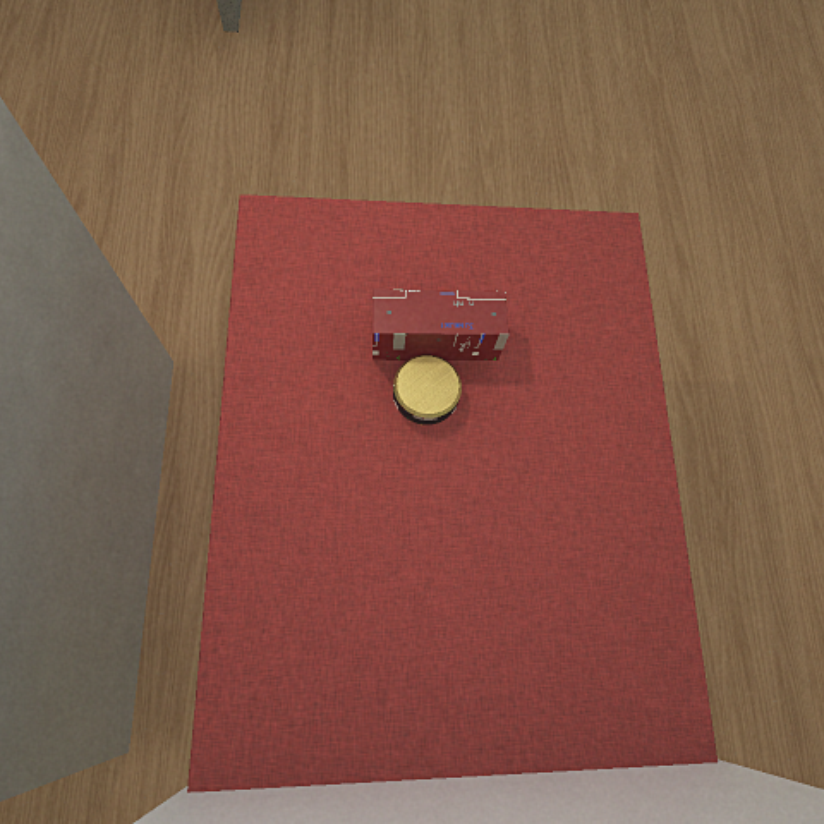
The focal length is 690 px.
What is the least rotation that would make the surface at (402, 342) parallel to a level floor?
89 degrees
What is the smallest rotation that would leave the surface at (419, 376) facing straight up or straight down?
0 degrees
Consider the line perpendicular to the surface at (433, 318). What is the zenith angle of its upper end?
0 degrees
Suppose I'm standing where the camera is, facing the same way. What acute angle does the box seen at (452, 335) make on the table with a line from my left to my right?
1 degree
